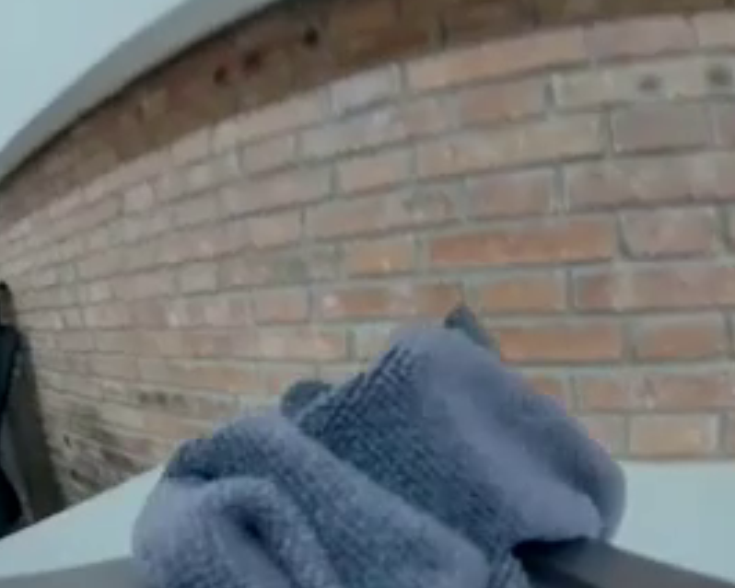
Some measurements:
Input: What's the as-the-crow-flies distance from the point at (62, 316) to the point at (87, 241) (millimeters)? Roughly is fine. Just the number.
Output: 264
Input: How far off is the point at (45, 294) from whoever took this picture (millimeters)? Roughly is fine. Just the number.
Output: 1078
Input: Does the point at (592, 92) fall at a range of less than 790 mm from the camera?
Output: Yes
Input: Is the point at (62, 316) less than 780 mm away from where the picture was taken?
Output: No
Input: Say how far the point at (183, 338) is from the point at (587, 409). (in millimeters) Roughly is fine. Just the number.
Output: 700
Input: Based on this photo, what's the distance between the point at (45, 294) and the point at (647, 495) (millimeters)? Roughly is fine. Just the number.
Output: 1458
Input: Which one is closer up, the point at (183, 338) or the point at (647, 495)?
Output: point at (647, 495)
Input: How far is the point at (587, 409) from where the picture was taken (millimeters)? Roughly is fine. Just the number.
Output: 455
